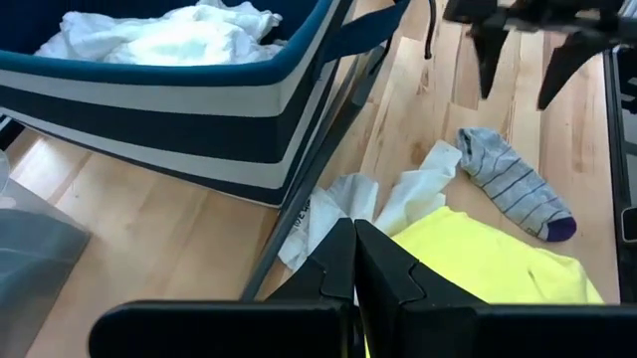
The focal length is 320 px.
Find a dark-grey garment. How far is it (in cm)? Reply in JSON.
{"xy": [514, 185], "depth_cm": 40.1}
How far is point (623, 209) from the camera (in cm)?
39.5
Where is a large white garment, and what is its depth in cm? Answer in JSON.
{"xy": [206, 34], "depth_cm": 32.3}
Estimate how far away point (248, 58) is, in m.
0.334
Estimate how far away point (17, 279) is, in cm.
27.7
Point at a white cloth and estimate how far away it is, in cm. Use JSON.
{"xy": [348, 200], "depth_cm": 35.5}
